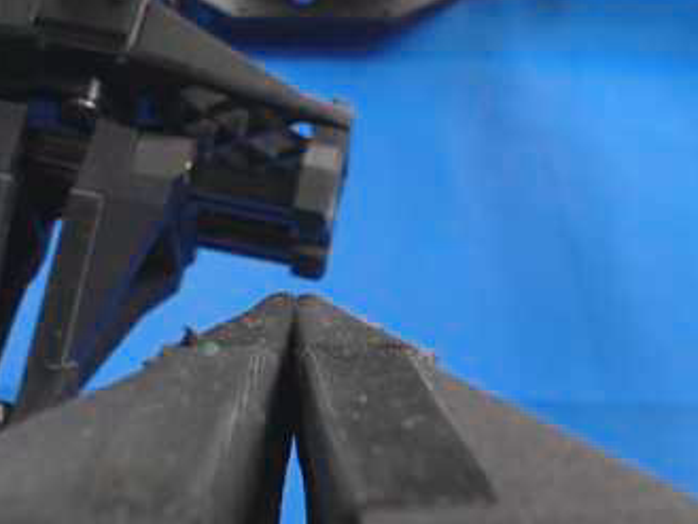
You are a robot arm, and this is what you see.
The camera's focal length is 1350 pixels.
**Question:** need distance the spot at pixel (49, 175) to the spot at pixel (94, 238)
Options: 2.7 cm | 3.8 cm | 1.9 cm
**Answer:** 3.8 cm

**Question:** I'd like the distance from the camera to the spot at pixel (658, 393).
Options: 87.5 cm | 145.6 cm | 52.6 cm
**Answer:** 52.6 cm

**Question:** how far apart the spot at pixel (535, 467) and the spot at pixel (5, 13)
Options: 14.5 cm | 28.1 cm | 54.6 cm | 106.0 cm
**Answer:** 28.1 cm

